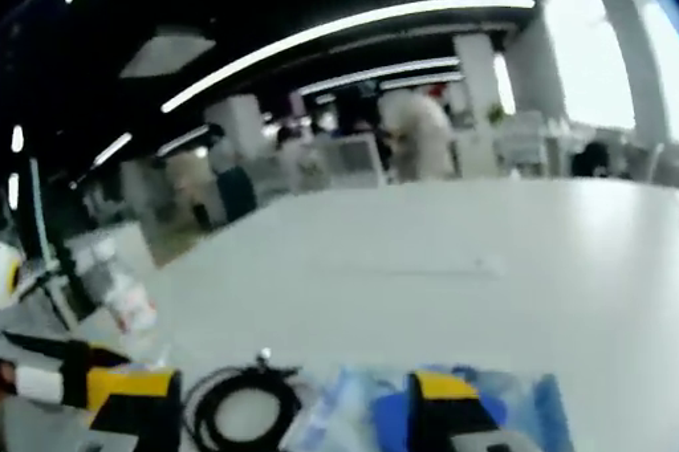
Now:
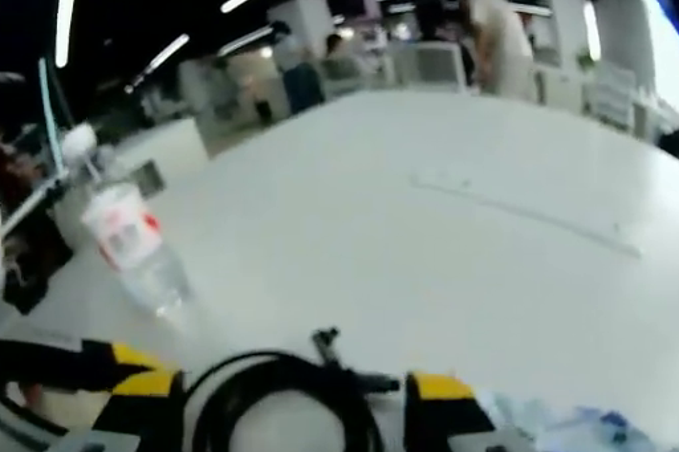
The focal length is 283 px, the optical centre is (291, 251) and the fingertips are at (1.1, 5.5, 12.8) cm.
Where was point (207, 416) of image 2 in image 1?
[199, 412]
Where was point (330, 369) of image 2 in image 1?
[267, 373]
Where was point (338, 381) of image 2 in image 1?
[272, 378]
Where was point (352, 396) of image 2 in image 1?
[281, 384]
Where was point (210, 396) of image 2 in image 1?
[198, 404]
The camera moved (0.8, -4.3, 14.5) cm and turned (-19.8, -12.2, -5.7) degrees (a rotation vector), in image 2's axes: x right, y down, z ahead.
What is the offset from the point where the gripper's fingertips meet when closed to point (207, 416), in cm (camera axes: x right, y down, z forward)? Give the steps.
In image 1: (199, 412)
Lens distortion: noticeable, but triangulation still works here
Corrected for the turn = (199, 412) rotated by (19.8, 12.2, 5.7) degrees = (261, 290)
Disparity in y = 290 - 416 = -126 px
Pixels from centre = 290 - 251 = 39 px
Depth = (focal length * move down - pixels from centre * move ahead) / disparity = (283 * (-4.3) - 39 * 14.5) / (-126) = (-1216.9 - 565.5) / (-126) = -1782.4 / (-126) = 14.1 cm
Right of the camera ≈ -5.0 cm
Down from the camera ≈ 9.8 cm
Offset = (right, down, depth) - fingertips = (-5.0, 9.8, 14.1) - (1.1, 5.5, 12.8) = (-6.1, 4.3, 1.3) cm
Between the fingers? no
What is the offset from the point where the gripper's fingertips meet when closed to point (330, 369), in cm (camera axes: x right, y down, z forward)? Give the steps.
In image 1: (267, 373)
Lens distortion: small
Corrected for the turn = (267, 373) rotated by (19.8, 12.2, 5.7) degrees = (321, 269)
Disparity in y = 269 - 369 = -100 px
Pixels from centre = 269 - 251 = 18 px
Depth = (focal length * move down - pixels from centre * move ahead) / disparity = (283 * (-4.3) - 18 * 14.5) / (-100) = (-1216.9 - 261) / (-100) = -1477.9 / (-100) = 14.8 cm
Right of the camera ≈ 2.2 cm
Down from the camera ≈ 6.6 cm
Offset = (right, down, depth) - fingertips = (2.2, 6.6, 14.8) - (1.1, 5.5, 12.8) = (1.1, 1.1, 2.0) cm
Between the fingers? no
